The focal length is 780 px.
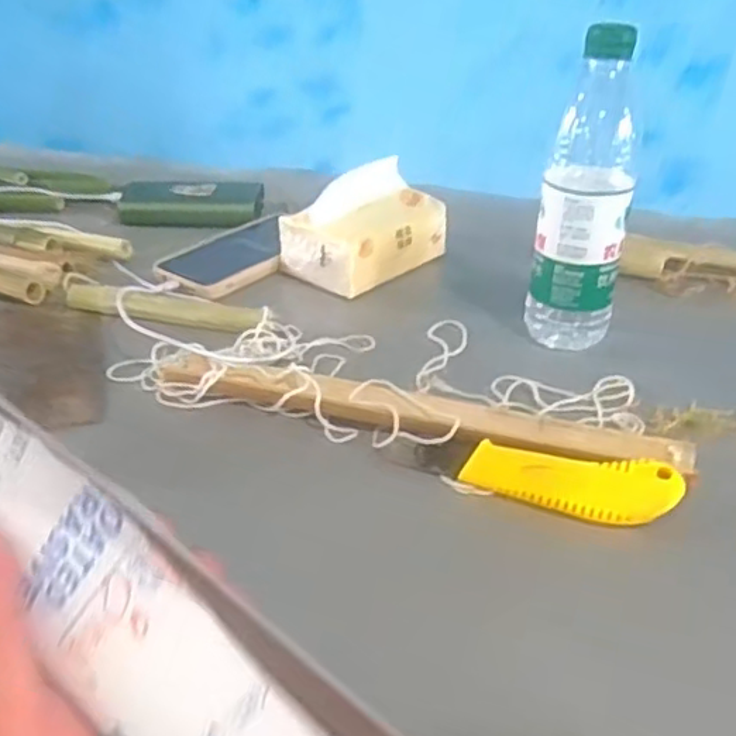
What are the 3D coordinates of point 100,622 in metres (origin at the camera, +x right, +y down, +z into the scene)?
(-0.080, 0.076, 0.233)

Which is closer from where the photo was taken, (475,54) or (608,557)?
(608,557)

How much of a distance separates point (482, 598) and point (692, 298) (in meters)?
0.37

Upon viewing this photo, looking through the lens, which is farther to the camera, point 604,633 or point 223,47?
point 223,47

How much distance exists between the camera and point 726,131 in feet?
3.93

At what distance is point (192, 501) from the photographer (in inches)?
17.55

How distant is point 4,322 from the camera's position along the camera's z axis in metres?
0.63

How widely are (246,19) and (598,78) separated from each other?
568 millimetres

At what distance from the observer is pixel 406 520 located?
456mm

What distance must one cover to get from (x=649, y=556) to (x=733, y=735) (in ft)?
0.31

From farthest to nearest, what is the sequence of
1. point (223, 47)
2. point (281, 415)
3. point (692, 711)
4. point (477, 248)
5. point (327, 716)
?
point (223, 47)
point (477, 248)
point (281, 415)
point (692, 711)
point (327, 716)

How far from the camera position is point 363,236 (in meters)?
0.65

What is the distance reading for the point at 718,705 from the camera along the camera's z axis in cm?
39.2

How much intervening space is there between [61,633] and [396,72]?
118.0 centimetres

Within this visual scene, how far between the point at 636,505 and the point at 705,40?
954mm

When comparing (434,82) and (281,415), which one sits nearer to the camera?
(281,415)

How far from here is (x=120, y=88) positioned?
53.76 inches

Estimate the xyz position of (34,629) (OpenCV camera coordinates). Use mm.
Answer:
(-103, 81, 243)

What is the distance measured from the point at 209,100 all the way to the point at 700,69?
78.3 centimetres

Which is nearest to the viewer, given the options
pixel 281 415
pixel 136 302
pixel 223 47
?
pixel 281 415

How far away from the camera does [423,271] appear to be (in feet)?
2.33

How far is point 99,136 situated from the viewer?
4.601 ft

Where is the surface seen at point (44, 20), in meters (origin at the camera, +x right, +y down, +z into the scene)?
(-0.568, -0.610, 1.378)
